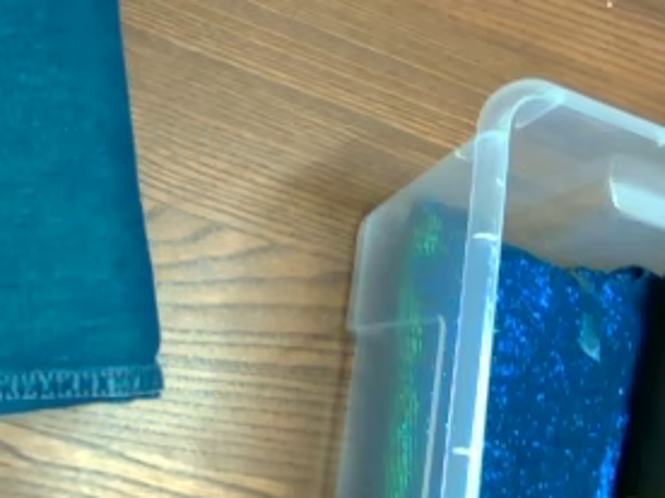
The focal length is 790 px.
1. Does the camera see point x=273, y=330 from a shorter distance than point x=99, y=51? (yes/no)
No.
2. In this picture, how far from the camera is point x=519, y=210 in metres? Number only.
0.413
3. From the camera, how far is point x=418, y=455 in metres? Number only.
0.307
